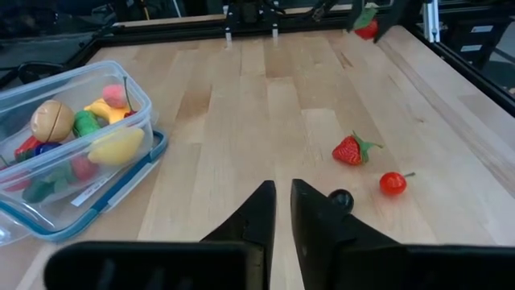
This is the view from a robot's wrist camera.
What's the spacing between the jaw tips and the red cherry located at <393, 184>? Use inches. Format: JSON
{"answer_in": 7.5}
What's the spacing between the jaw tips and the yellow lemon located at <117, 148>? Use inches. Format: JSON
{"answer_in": 9.4}
